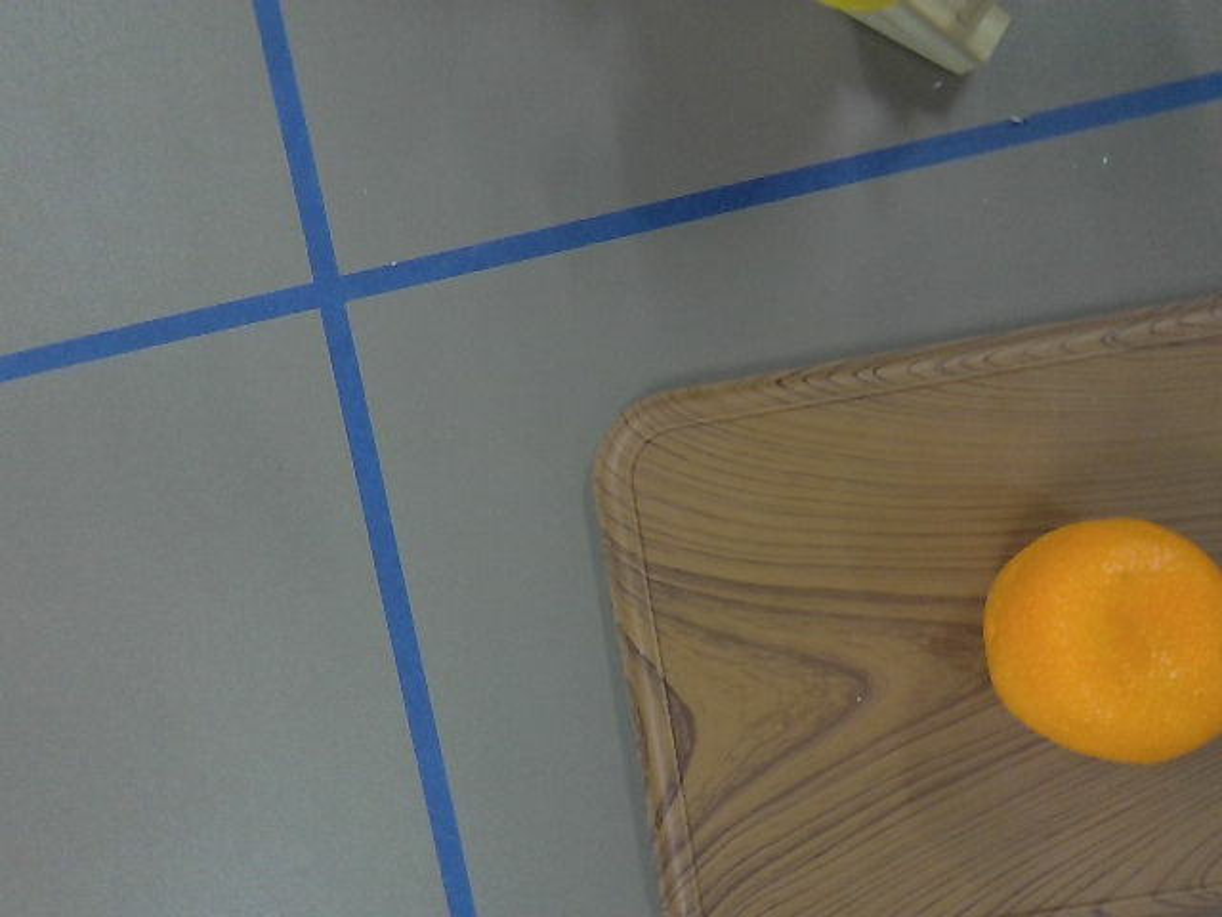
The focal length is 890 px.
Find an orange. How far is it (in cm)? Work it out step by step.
Location: (1104, 610)
Opposite edges: (1102, 520), (1102, 757)
Apparent size = 757 - 520 = 237 px
Actual size ≈ 7.2 cm
Depth = focal length × actual size / apparent size = 890 × 7.2 / 237 = 27.0 cm
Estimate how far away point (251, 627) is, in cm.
34.3
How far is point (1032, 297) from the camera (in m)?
0.33
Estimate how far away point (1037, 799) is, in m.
0.32
